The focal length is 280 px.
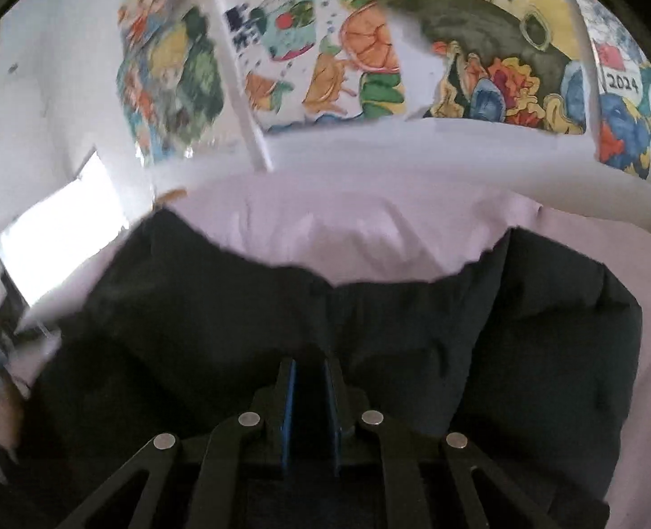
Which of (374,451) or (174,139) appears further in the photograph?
(174,139)

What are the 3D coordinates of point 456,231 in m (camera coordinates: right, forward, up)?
(0.128, 0.248, 0.034)

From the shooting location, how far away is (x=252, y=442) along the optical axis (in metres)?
0.063

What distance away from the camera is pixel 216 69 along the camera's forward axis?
40.2 cm

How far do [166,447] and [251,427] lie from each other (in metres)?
0.026

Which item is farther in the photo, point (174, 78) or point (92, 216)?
point (92, 216)

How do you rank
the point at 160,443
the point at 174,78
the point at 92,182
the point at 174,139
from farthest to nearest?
the point at 92,182 > the point at 174,139 > the point at 174,78 > the point at 160,443

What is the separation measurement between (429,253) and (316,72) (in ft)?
1.028

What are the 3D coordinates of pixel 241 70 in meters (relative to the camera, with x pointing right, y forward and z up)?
(-0.140, 0.384, 0.351)

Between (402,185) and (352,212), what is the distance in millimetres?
83

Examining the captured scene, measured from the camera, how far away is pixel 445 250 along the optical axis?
0.234 meters

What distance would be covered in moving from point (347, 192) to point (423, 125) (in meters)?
0.153

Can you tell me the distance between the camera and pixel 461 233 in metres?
0.245

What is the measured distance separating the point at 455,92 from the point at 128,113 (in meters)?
0.874

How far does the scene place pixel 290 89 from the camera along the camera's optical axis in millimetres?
372

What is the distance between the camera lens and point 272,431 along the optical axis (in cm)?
6.6

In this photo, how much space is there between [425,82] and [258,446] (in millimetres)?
400

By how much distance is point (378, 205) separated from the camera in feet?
0.968

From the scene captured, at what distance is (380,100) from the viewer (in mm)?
332

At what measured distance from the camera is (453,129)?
31.0 cm

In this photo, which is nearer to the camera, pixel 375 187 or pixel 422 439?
pixel 422 439

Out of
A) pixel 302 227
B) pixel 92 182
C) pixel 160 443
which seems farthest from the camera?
pixel 92 182

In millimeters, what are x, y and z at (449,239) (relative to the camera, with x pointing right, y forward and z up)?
(117, 243, 26)
